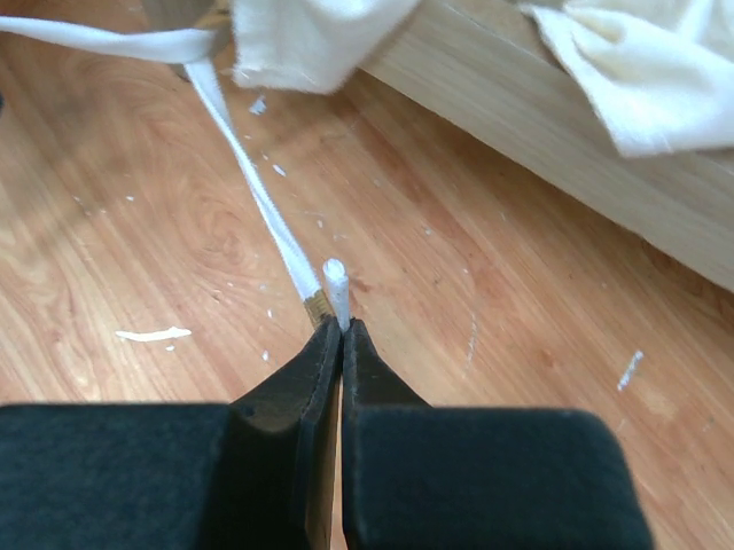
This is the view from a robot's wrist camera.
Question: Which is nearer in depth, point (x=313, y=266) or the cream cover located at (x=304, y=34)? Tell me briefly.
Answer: Going with the cream cover located at (x=304, y=34).

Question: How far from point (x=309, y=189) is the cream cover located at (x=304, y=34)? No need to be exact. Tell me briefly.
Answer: Best guess: 0.10 m.

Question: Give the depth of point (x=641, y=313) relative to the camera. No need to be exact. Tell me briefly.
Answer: It's 0.25 m away.

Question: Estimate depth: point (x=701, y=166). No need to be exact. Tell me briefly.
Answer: Approximately 0.14 m.

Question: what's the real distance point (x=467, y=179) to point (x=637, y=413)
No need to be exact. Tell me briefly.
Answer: That's roughly 0.16 m.

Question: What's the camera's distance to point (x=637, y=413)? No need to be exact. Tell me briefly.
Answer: 0.24 m, roughly.

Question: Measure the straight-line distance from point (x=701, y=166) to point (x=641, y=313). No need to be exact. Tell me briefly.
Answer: approx 0.14 m

